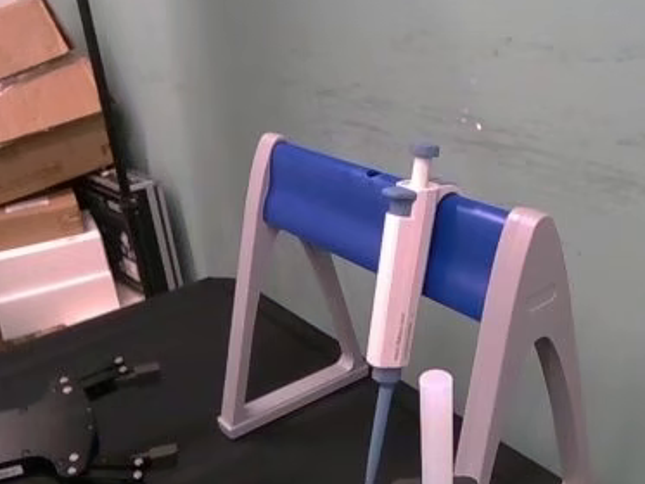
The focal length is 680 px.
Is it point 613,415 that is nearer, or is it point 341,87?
point 613,415

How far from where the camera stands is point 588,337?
0.83 meters

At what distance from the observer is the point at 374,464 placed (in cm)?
46.8

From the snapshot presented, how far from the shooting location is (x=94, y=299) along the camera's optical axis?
6.129 feet

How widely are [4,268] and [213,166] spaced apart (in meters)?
0.62

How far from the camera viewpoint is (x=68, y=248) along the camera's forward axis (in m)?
1.81

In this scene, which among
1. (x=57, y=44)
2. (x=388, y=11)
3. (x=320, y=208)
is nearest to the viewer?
(x=320, y=208)

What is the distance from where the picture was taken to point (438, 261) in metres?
0.43

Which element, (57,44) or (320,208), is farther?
(57,44)

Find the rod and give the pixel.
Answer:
(434, 458)

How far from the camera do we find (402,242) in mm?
417

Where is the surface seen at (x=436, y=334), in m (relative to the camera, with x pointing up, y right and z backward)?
(-0.151, 0.187, -1.096)

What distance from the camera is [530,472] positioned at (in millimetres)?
560

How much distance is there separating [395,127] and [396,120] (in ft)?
0.04

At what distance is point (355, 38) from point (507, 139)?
317 mm

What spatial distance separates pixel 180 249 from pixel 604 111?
138.4 cm

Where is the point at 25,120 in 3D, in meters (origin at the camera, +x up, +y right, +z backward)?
(0.299, -0.725, -1.755)

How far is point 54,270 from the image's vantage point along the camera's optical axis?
1810 mm
